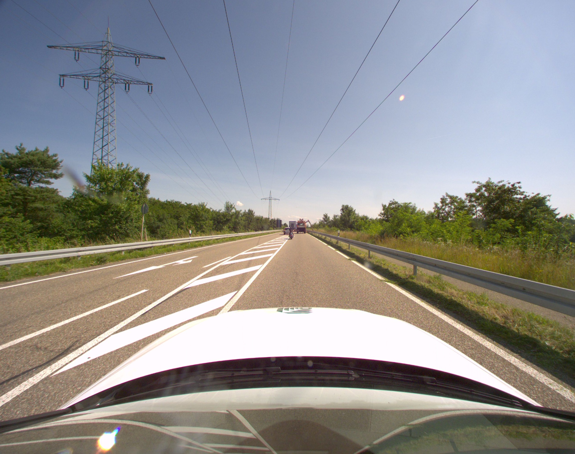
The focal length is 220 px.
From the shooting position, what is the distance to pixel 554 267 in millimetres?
5426

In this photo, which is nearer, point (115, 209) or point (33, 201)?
point (115, 209)

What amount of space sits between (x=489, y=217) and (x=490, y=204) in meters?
1.15

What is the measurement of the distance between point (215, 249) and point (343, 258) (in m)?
9.29

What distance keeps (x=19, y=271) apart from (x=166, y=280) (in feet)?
14.8

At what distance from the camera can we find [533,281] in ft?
19.5

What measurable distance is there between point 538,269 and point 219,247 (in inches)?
659

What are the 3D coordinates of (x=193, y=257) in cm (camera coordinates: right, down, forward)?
(-507, 162, 1112)

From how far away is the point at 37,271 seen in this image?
678 centimetres

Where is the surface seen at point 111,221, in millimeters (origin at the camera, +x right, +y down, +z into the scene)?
(-11628, -289, 13931)

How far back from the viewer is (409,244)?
41.8 feet

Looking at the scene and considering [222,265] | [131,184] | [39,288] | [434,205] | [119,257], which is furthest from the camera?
[434,205]

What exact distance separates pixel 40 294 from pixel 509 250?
14072 mm

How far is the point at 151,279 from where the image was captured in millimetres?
6353

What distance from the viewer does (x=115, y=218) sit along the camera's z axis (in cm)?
1447

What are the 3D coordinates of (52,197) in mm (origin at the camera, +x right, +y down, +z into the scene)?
(-30248, -3555, 27215)

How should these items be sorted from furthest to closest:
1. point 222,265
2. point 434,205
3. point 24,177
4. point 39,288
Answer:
point 24,177 → point 434,205 → point 222,265 → point 39,288

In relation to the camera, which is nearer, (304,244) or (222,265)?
(222,265)

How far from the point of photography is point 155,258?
1070 centimetres

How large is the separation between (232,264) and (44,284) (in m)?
5.26

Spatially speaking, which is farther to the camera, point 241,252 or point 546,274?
point 241,252

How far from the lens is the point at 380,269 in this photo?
24.1ft

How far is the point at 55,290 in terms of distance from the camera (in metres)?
5.31
